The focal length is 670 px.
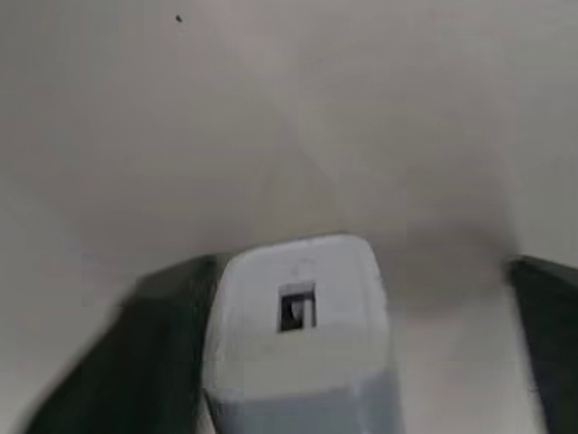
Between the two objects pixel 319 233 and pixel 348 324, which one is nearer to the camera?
pixel 348 324

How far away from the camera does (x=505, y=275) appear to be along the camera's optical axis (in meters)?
0.107

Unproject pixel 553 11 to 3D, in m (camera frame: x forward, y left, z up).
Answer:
(0.090, -0.036, 0.028)

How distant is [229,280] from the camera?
9.8cm

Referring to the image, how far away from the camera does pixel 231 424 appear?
7.9 cm

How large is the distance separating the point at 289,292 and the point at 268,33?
0.118 ft

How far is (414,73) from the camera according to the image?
0.308 ft

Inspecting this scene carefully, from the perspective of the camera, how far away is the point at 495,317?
0.109m

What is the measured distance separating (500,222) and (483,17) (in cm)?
3.1

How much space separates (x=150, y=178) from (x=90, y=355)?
3.3cm

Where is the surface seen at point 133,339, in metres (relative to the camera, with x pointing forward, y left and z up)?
(0.079, 0.018, -0.015)

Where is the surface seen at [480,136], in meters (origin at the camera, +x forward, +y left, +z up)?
(0.097, -0.028, 0.012)

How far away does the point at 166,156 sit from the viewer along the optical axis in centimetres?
10.0

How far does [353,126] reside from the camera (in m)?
0.097

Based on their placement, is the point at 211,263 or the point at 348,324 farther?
the point at 211,263

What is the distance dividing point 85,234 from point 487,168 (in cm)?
6.3

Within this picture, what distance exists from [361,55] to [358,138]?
12mm

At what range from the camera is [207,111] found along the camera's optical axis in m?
0.097

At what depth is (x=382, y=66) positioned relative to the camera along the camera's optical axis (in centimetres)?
9.4
